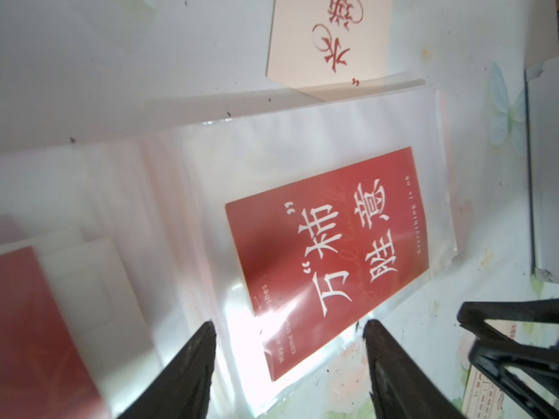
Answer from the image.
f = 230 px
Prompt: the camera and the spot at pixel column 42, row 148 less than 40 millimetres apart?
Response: no

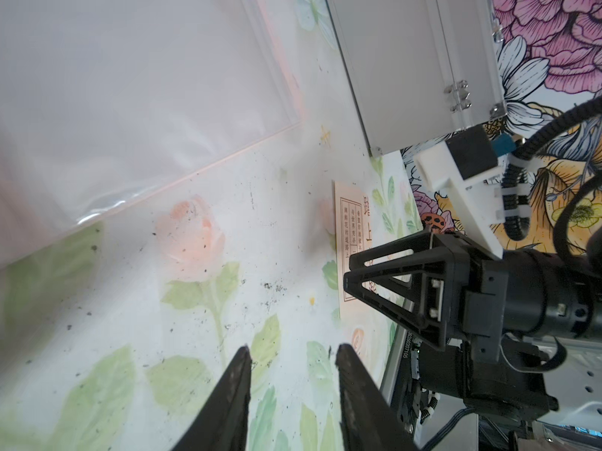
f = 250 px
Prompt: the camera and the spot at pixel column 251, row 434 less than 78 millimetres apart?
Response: no

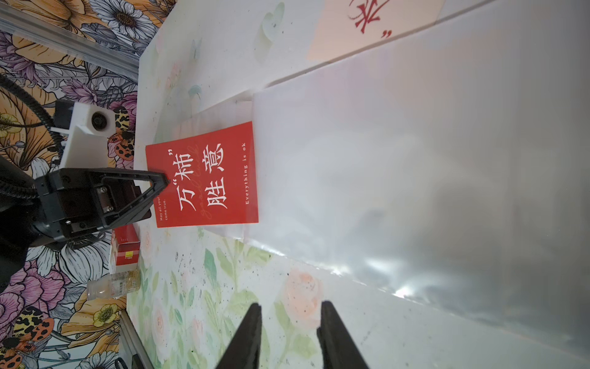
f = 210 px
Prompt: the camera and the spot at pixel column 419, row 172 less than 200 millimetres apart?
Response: yes

